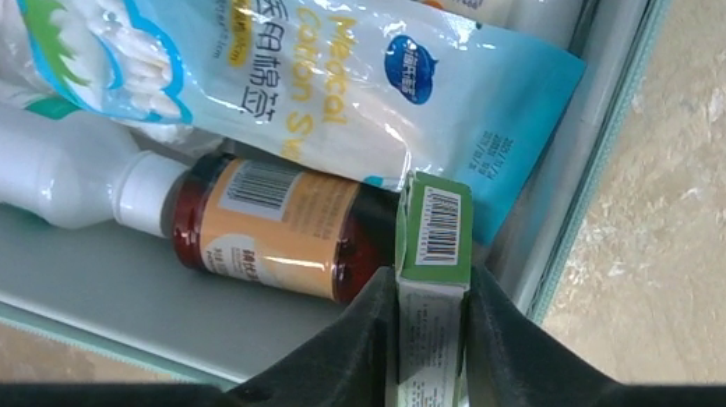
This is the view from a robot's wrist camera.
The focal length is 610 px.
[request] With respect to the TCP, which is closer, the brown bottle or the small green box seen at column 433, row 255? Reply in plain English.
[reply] The small green box.
